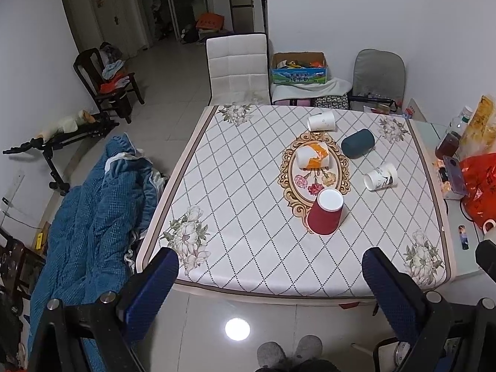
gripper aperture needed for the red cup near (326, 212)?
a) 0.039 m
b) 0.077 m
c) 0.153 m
b
